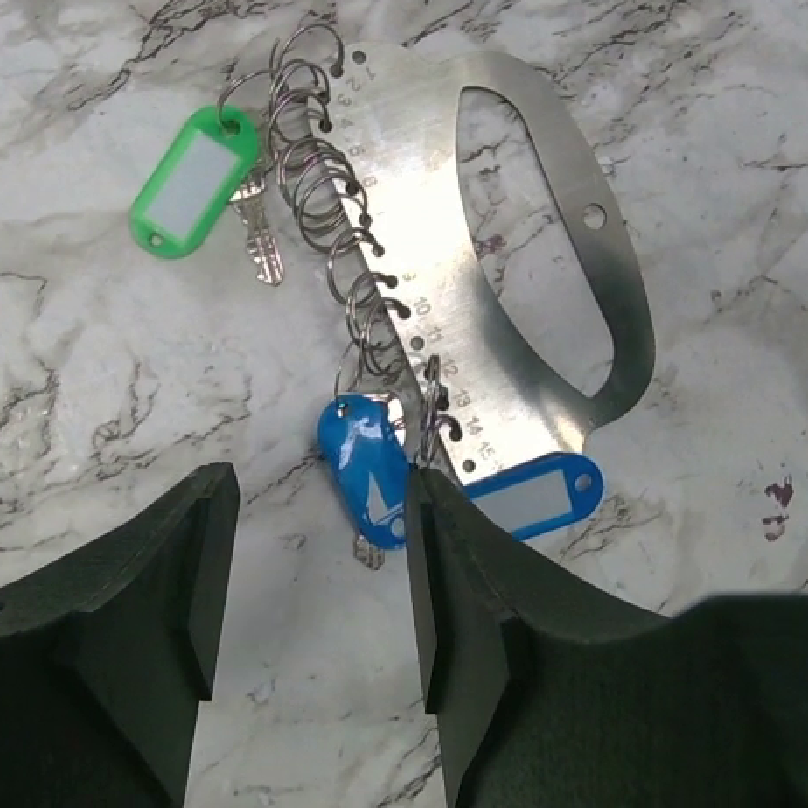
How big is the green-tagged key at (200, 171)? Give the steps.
Real span ~ 5.0 cm
Endpoints: (148, 251), (240, 112)
Apparent span = sqrt((240 - 148)**2 + (251 - 112)**2) = 167 px
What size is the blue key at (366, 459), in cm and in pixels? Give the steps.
Real span ~ 4.7 cm
Endpoints: (341, 398), (401, 545)
Apparent span = sqrt((401 - 341)**2 + (545 - 398)**2) = 159 px
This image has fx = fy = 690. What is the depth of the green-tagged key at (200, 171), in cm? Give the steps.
Distance from the camera = focal length * real span / apparent span = 690 * 5.0 / 167 = 20.7 cm
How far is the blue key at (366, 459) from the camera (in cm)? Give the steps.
Distance from the camera = focal length * real span / apparent span = 690 * 4.7 / 159 = 20.4 cm
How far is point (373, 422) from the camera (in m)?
0.202
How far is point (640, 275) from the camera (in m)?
0.220
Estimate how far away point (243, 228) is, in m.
0.204
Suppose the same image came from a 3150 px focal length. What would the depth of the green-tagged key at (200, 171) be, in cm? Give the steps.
Distance from the camera = focal length * real span / apparent span = 3150 * 5.0 / 167 = 94.3 cm
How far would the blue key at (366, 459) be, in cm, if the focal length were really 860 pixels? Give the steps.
Distance from the camera = focal length * real span / apparent span = 860 * 4.7 / 159 = 25.4 cm
